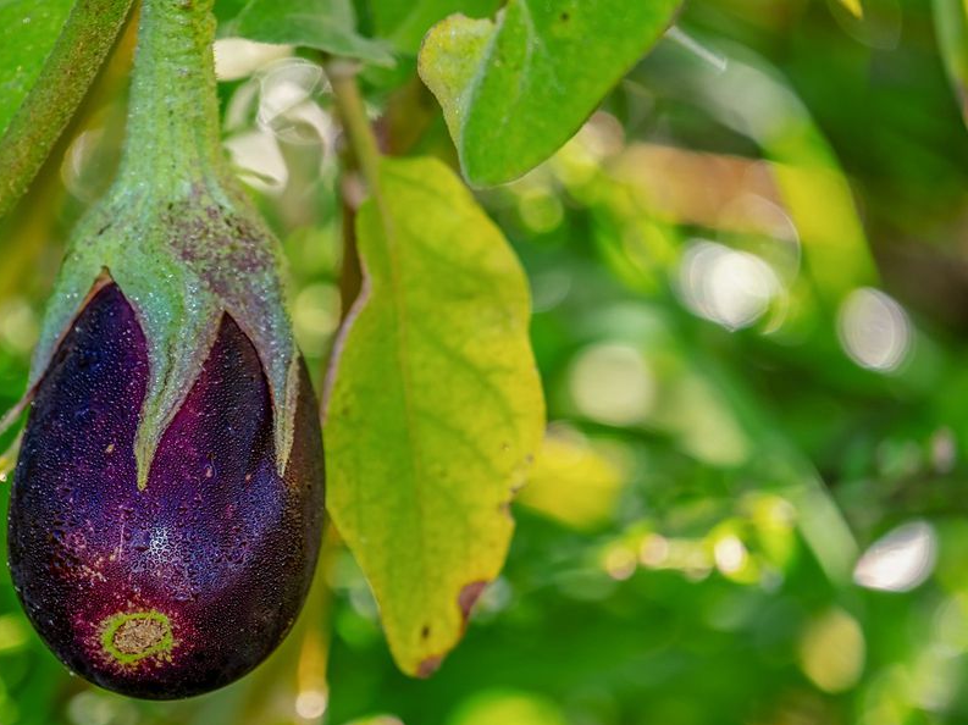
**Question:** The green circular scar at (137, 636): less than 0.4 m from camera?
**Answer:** No.

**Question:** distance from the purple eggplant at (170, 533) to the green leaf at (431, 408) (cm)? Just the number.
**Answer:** 10.7

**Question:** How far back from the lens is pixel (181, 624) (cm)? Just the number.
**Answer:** 49.9

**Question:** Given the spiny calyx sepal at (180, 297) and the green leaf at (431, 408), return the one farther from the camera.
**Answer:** green leaf

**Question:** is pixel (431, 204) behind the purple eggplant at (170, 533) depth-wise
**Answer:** Yes.

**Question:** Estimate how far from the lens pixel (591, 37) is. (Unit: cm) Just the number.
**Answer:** 45.8

